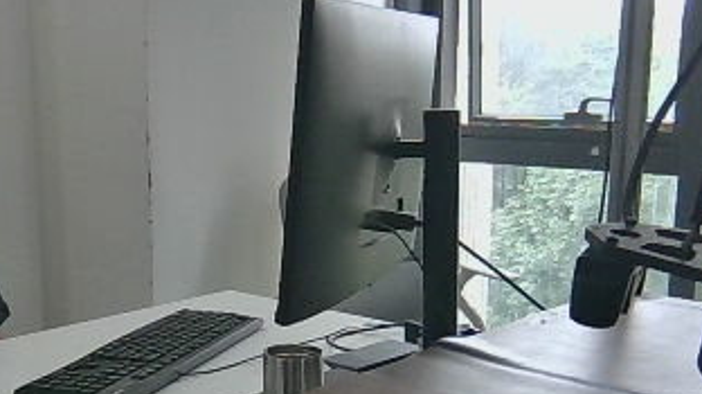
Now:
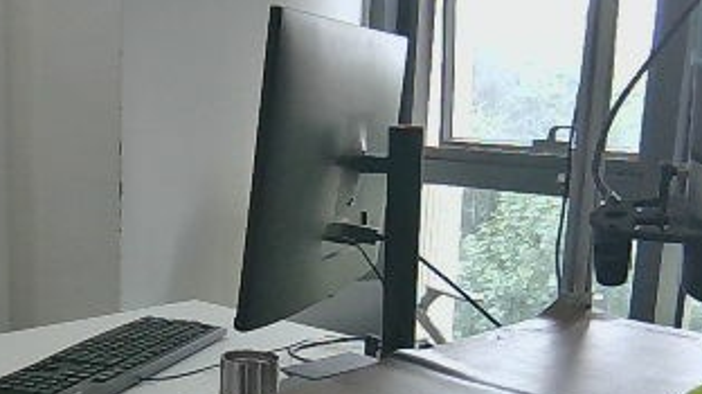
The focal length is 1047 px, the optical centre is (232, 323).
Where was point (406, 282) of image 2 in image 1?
[445, 268]
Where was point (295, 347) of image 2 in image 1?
[335, 336]
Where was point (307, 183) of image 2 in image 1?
[343, 172]
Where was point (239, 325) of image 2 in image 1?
[280, 319]
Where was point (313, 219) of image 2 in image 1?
[351, 208]
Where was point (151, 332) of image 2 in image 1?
[189, 325]
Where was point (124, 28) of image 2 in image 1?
[148, 18]
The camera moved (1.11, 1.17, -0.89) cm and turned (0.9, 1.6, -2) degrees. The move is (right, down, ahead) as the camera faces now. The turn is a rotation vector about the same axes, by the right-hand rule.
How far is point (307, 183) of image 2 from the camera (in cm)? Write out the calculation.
Same point in image 1: (343, 172)
Lens distortion: small
Without the rotation = (343, 172) rotated by (-0.9, -1.6, 2) degrees = (318, 193)
Parallax in x = 318 − 307 = 11 px
Pixels from centre = 318 − 232 = 86 px
Depth = (focal length × move right − pixels from centre × move ahead) / parallax = (1047 × 1.11 − 86 × (-0.89)) / 11 = (1162.17 − (-76.54)) / 11 = 1238.71 / 11 = 112.6 cm
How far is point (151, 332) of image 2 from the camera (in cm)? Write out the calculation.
Same point in image 1: (189, 325)
Lens distortion: small
Without the rotation = (189, 325) rotated by (-0.9, -1.6, 2) degrees = (159, 339)
Parallax in x = 159 − 151 = 8 px, too small to triangulate
Estimated depth ≈ 153.4 cm
